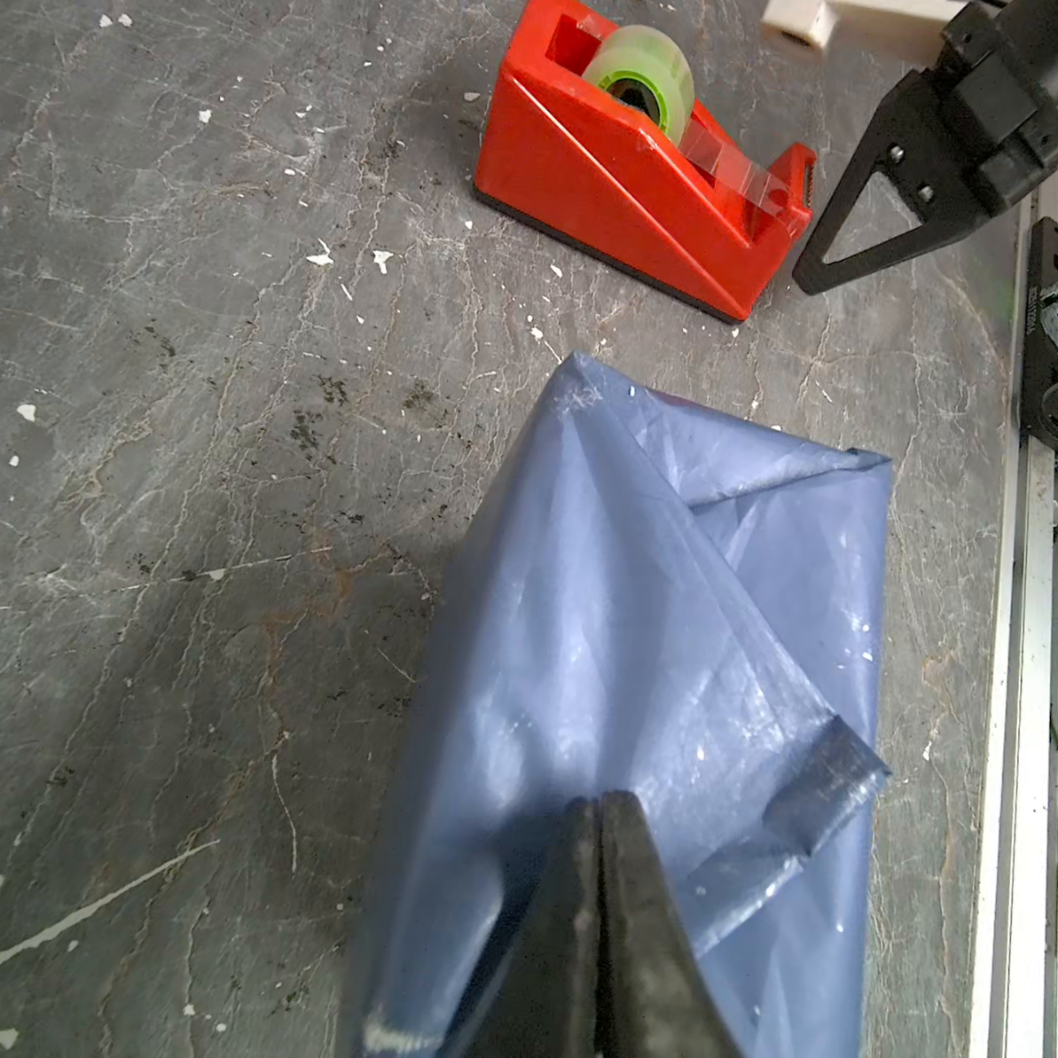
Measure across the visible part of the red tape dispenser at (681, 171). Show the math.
Physical span ≈ 14.2 cm
Opposite edges: (497, 81), (803, 231)
Span in the image = sqrt((803 - 497)^2 + (231 - 81)^2) = 341 px
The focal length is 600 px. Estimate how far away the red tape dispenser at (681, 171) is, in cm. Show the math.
Depth = focal length * physical span / span in the image = 600 * 14.2 / 341 = 25.0 cm
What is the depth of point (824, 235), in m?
0.285
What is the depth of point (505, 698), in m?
0.091
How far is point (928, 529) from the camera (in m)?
0.322
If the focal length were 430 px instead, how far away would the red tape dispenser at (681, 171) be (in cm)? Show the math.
Depth = focal length * physical span / span in the image = 430 * 14.2 / 341 = 17.9 cm
